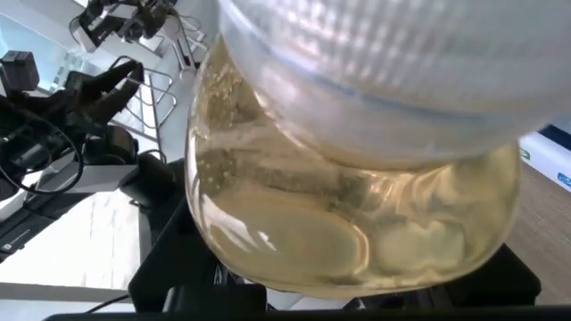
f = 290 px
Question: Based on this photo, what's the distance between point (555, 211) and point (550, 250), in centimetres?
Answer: It's about 3.8 centimetres.

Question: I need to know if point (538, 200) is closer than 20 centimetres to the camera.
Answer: No.

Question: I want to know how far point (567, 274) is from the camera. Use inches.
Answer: Its depth is about 10.4 inches.

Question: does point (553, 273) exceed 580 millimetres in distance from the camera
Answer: No.

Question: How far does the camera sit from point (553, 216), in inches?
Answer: 11.2 inches.

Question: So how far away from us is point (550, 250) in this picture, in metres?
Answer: It's about 0.276 metres away.

